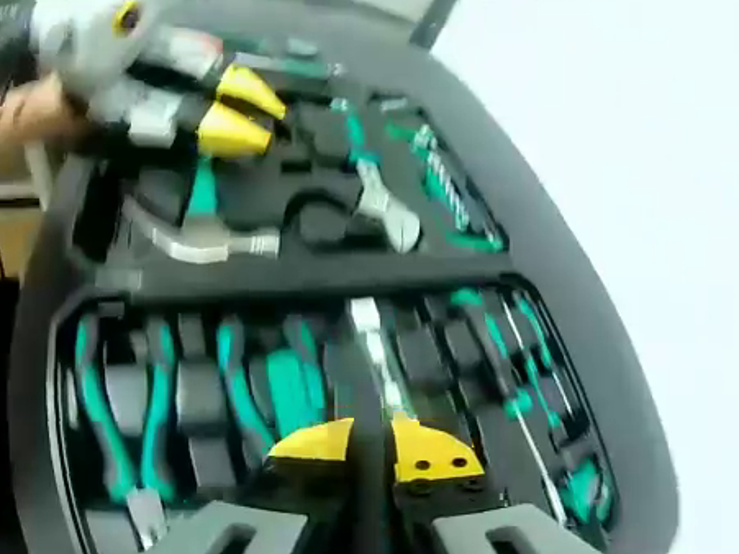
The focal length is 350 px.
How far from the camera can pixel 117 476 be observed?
4.31 inches

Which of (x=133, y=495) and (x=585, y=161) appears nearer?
(x=133, y=495)

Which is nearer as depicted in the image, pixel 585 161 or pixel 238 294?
pixel 238 294

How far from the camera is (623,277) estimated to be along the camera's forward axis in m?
0.439

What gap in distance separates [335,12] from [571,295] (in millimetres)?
831

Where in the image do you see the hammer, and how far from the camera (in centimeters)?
(192, 240), 19.5 centimeters

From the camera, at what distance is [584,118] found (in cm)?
47.4

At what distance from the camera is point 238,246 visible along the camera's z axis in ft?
0.680

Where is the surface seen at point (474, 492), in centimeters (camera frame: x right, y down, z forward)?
(2.4, 5.0, 6.6)

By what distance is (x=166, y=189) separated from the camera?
0.205m

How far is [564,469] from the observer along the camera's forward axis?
0.691ft

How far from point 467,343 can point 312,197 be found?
15.9 centimetres

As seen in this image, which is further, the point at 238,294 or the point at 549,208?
the point at 549,208

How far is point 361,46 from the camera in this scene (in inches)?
22.31

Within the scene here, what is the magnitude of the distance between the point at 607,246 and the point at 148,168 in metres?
0.605

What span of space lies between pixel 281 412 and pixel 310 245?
0.370ft

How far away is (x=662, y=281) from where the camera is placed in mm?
378

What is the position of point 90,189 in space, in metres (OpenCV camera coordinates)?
(-0.192, -0.057, 0.175)
